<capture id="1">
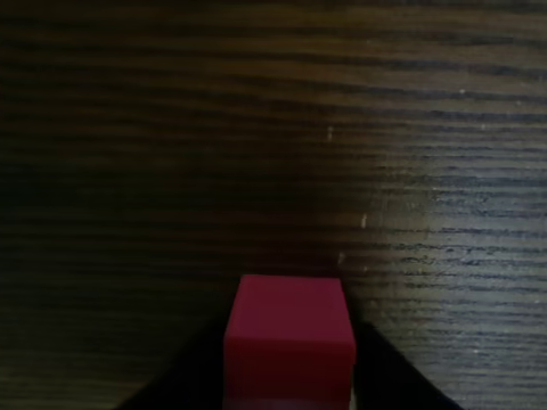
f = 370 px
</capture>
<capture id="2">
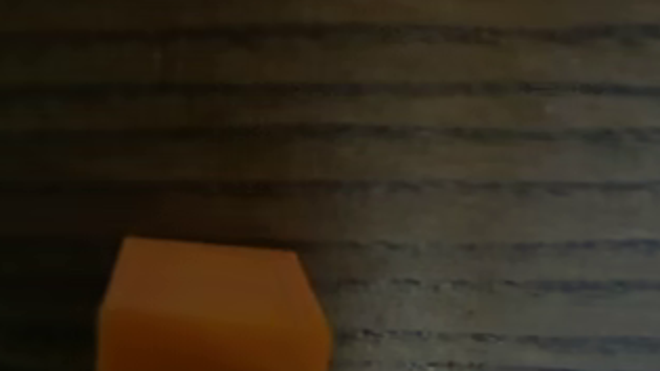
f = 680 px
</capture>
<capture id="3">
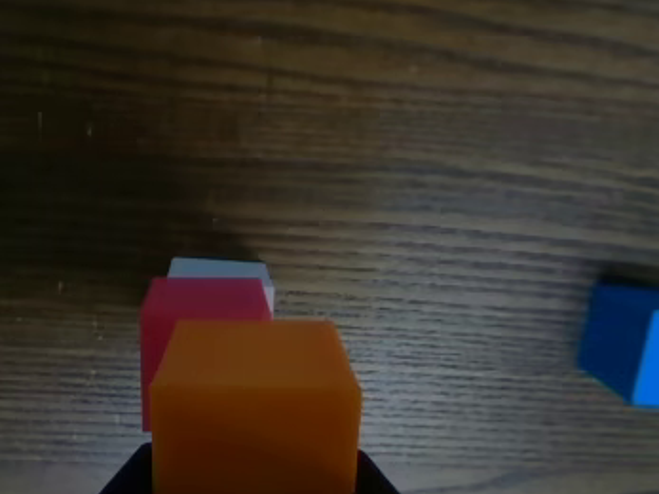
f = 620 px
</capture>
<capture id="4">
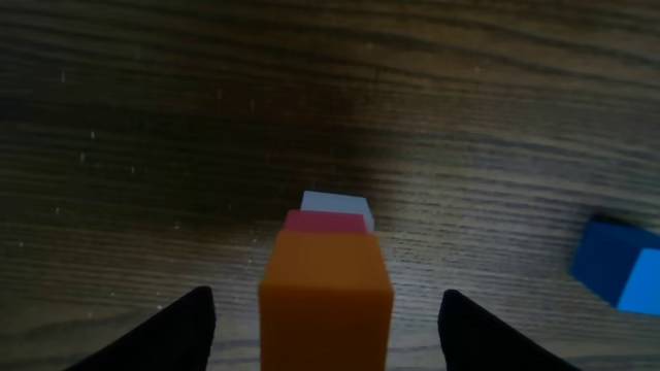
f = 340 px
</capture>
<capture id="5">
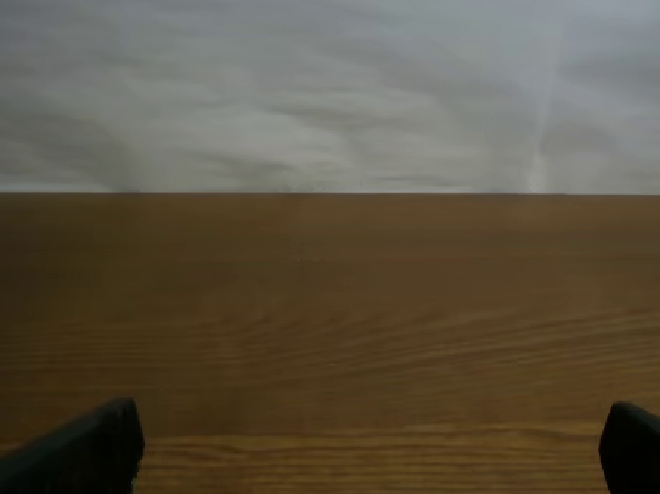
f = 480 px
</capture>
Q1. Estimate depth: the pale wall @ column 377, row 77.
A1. 57.2 cm

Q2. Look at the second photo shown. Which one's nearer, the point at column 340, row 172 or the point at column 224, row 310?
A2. the point at column 224, row 310

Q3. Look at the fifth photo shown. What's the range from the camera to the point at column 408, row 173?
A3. 62.9 cm

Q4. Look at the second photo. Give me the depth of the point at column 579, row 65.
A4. 10.7 cm

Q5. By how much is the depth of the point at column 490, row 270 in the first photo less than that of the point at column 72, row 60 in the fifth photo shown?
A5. 47.5 cm

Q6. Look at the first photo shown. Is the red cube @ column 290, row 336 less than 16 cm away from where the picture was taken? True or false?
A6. true

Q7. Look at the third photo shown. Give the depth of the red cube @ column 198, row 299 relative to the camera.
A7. 12.5 cm

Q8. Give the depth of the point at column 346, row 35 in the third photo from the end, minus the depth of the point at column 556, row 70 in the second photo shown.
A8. 5.7 cm

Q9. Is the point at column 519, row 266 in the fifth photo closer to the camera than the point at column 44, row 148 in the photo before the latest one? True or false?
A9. false

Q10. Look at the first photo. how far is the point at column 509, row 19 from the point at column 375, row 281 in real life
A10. 6.7 cm

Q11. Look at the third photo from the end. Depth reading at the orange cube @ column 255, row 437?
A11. 8.1 cm

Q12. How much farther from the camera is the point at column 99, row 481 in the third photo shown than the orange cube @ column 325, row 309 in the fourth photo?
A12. 11.0 cm

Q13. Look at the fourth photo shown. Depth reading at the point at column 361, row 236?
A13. 8.4 cm

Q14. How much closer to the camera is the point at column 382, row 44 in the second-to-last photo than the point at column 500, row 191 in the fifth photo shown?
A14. 51.6 cm

